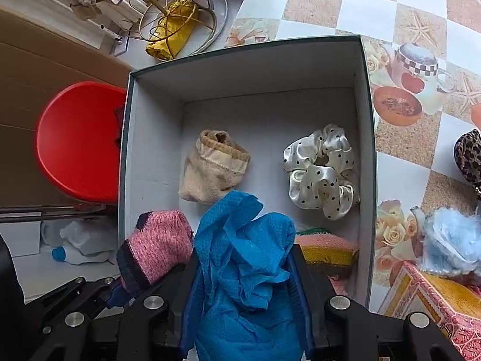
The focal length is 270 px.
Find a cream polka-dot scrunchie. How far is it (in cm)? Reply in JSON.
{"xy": [317, 190], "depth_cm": 20.2}
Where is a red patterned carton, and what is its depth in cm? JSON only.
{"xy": [452, 314], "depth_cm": 10.1}
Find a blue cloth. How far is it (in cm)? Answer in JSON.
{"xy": [248, 343], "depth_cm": 9.4}
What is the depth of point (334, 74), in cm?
22.3
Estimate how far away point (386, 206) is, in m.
0.236
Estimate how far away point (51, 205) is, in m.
0.804
